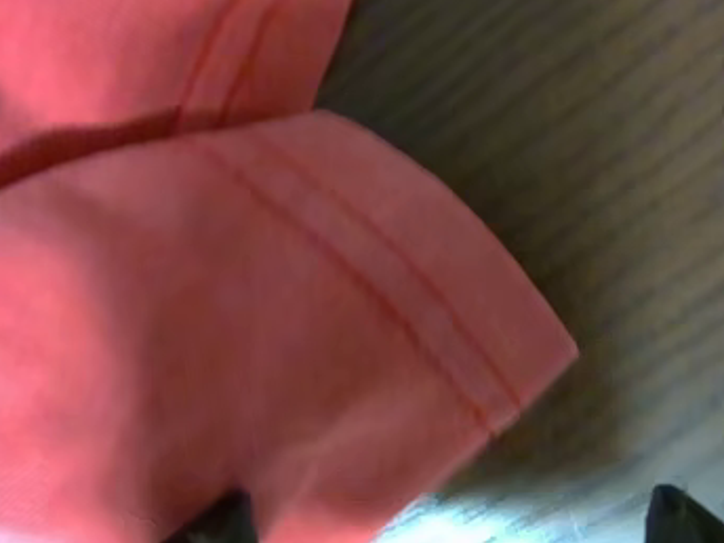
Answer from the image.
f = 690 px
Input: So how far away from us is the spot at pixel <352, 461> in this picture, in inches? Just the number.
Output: 4.1
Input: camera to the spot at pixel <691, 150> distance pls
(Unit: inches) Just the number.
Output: 4.1
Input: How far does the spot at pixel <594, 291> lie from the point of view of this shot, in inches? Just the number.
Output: 4.2
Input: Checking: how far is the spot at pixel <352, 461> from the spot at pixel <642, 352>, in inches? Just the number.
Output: 2.0
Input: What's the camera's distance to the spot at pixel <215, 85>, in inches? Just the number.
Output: 4.4
